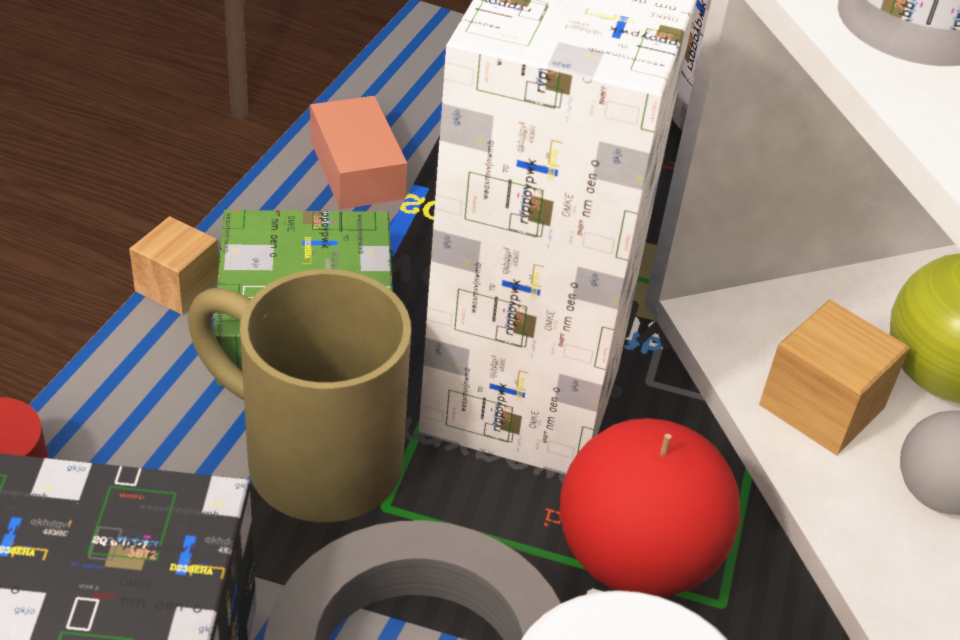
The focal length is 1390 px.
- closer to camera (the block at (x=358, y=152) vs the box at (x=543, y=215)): the box
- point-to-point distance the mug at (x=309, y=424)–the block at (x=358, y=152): 0.22 m
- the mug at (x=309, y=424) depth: 0.52 m
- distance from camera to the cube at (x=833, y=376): 0.58 m
